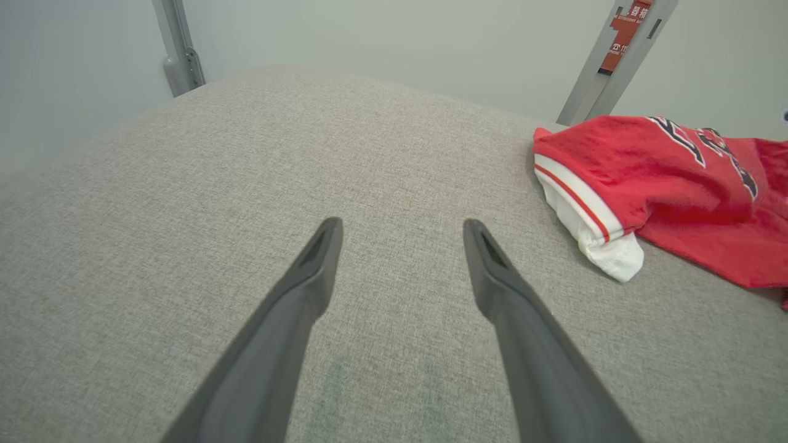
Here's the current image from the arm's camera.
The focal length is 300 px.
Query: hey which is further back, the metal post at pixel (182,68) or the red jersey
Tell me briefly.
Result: The metal post is more distant.
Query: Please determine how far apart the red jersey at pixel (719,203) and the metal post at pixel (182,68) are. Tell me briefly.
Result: Around 1.009 meters.
